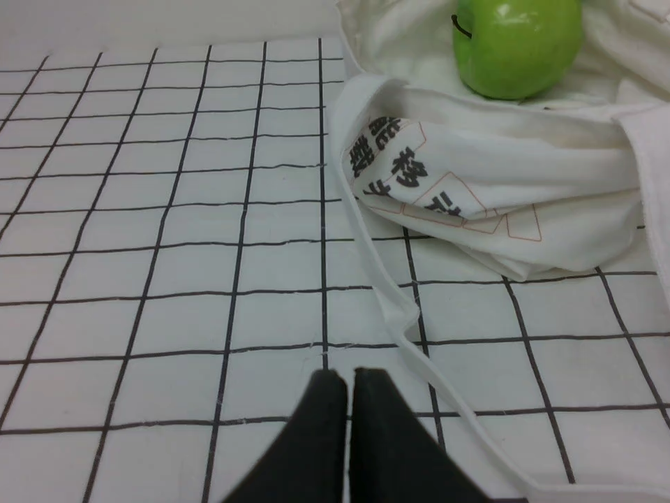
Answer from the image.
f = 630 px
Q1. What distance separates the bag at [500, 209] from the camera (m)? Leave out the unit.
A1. 0.300

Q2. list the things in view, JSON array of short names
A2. ["green apple", "white cloth bag", "white tabletop", "black gripper"]

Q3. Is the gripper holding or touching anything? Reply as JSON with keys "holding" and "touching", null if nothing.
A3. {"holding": null, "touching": null}

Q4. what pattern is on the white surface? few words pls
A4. black grid lines

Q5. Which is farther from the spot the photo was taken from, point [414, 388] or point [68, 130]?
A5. point [68, 130]

